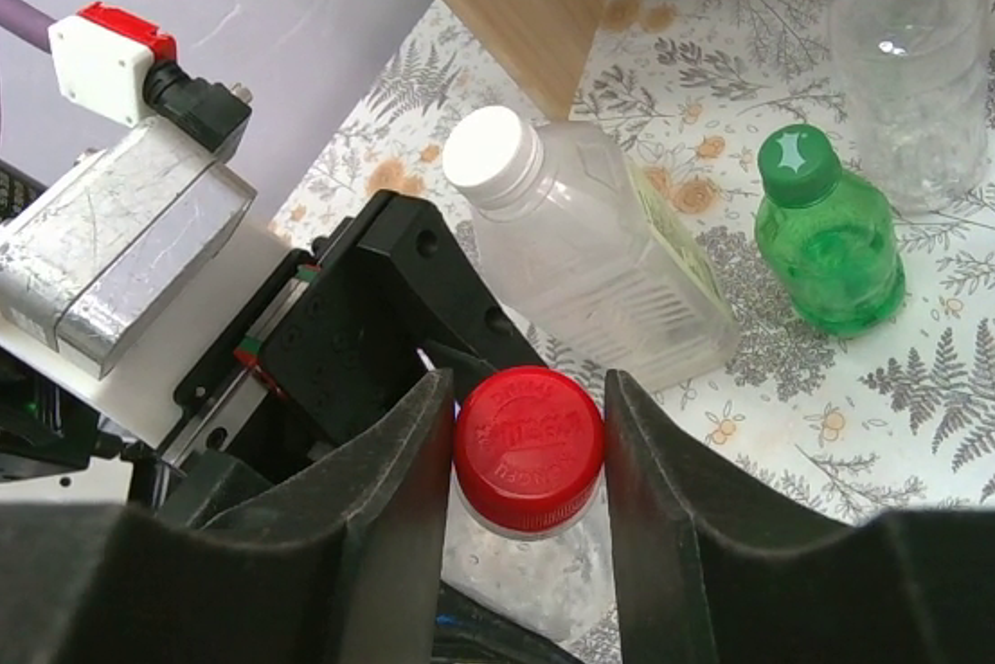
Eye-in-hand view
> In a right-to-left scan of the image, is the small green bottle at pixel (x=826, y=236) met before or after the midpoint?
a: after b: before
b: before
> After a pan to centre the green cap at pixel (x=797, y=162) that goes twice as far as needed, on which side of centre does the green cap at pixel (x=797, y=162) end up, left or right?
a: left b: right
a: left
